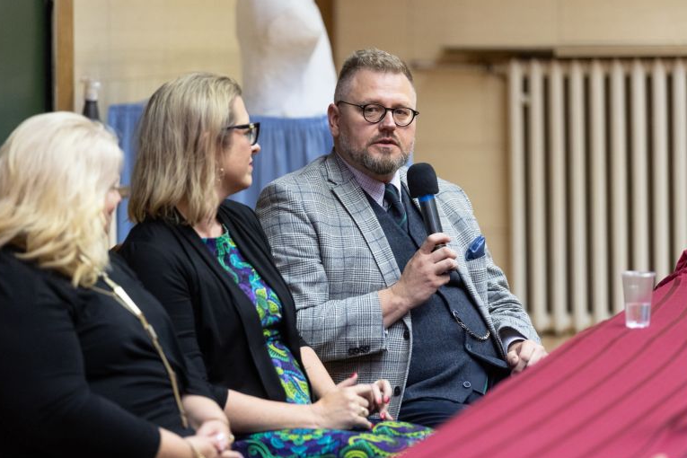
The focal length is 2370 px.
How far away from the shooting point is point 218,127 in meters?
4.52

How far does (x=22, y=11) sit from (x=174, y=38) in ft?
11.2

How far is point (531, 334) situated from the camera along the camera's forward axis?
219 inches

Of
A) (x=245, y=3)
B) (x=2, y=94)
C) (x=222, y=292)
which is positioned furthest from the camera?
(x=245, y=3)

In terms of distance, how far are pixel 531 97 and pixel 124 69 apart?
2.85 metres

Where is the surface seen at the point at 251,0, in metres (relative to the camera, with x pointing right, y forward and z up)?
(-0.32, 8.27, 0.80)

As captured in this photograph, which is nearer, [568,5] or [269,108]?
[269,108]

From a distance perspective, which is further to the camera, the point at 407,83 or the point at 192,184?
the point at 407,83

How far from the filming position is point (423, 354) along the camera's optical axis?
5.27m

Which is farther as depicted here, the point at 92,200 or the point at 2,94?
the point at 2,94

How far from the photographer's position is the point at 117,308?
3.72m

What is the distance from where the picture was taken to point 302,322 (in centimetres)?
505

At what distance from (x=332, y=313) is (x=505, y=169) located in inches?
265

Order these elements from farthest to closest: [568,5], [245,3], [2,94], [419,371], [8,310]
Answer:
1. [568,5]
2. [245,3]
3. [2,94]
4. [419,371]
5. [8,310]

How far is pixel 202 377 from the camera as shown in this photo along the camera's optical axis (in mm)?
4241

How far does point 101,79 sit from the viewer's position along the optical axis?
8.69 metres

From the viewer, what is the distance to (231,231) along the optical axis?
4.73m

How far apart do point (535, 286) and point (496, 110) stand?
888 mm

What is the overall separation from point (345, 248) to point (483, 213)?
6.53m

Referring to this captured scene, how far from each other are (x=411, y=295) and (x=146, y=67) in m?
4.80

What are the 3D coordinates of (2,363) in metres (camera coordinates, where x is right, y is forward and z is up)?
(-0.49, 3.37, -0.19)

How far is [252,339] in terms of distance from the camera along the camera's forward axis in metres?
4.43

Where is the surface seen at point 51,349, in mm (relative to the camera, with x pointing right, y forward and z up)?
(-420, 3413, -174)
